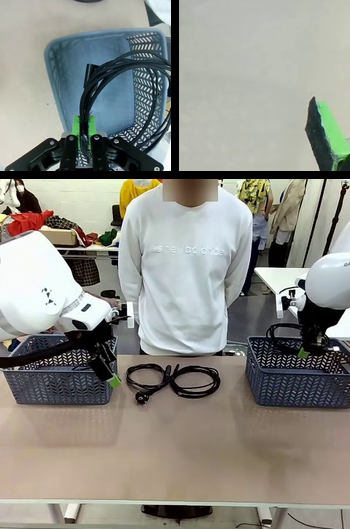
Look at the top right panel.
- What's the as-the-crow-flies distance from pixel x=254, y=170 to pixel x=222, y=16 in millimetres? Leave out the unit.
= 170
- How far is pixel x=195, y=53 from pixel x=188, y=83 in millimetres? Leave out the unit.
= 33
- camera to pixel x=327, y=73 distance pls
[millimetres] Leave out the unit.
= 327
- Give me the depth of pixel x=264, y=169. [millimetres] Leave out the unit.
= 341
- In three-dimensional space, how far apart are pixel x=283, y=22 and pixel x=264, y=169 in millimetres? Leave out the unit.
= 160
- Less than 140 millimetres between the lens and pixel x=254, y=170? (yes/no)
= No
- Tell me how far into the scene pixel x=283, y=22 sits, measured from the camera. [millimetres] Leave out the unit.
= 318
